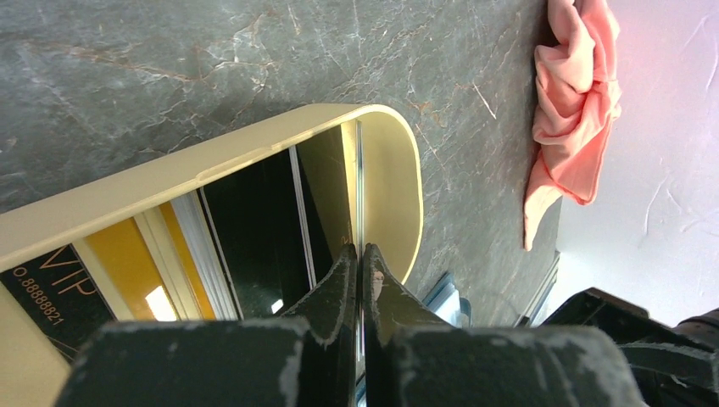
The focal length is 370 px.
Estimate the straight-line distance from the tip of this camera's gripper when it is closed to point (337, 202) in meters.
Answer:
0.03

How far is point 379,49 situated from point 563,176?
1.133 feet

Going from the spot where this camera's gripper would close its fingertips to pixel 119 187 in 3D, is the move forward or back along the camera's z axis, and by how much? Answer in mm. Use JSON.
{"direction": "back", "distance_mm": 44}

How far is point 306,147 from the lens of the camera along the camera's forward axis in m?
0.17

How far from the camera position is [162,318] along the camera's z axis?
0.13m

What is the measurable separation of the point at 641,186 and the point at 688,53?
0.21 metres

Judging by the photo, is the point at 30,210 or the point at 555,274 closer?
the point at 30,210

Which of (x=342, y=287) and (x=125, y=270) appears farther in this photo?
(x=125, y=270)

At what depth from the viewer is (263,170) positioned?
15.4 centimetres

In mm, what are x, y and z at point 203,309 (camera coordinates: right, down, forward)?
(-64, 41, 144)

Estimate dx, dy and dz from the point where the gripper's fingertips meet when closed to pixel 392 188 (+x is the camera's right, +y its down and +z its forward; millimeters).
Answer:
(16, -27, 39)

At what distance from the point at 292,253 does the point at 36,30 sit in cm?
11.7

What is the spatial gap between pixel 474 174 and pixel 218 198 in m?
0.26

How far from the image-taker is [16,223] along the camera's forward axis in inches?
3.63

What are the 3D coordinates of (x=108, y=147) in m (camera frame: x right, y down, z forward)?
(-0.084, -0.019, 0.119)

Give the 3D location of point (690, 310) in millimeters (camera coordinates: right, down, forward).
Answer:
(592, 193, 661)

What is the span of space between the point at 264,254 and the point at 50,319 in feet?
0.24

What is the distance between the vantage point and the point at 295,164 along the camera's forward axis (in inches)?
6.57

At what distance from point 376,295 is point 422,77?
0.19 meters

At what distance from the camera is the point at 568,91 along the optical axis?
15.75 inches

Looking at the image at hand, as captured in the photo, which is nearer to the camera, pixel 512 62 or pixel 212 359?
pixel 212 359

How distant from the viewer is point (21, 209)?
0.10 metres

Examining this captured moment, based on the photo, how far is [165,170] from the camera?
0.11 meters

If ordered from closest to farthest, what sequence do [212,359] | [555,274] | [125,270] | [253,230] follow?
[212,359], [125,270], [253,230], [555,274]

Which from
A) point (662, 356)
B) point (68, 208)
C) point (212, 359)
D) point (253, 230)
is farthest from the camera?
point (662, 356)

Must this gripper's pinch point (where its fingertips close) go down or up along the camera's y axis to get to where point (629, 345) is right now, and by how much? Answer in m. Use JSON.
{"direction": "down", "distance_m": 0.072}

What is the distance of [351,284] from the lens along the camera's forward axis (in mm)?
100
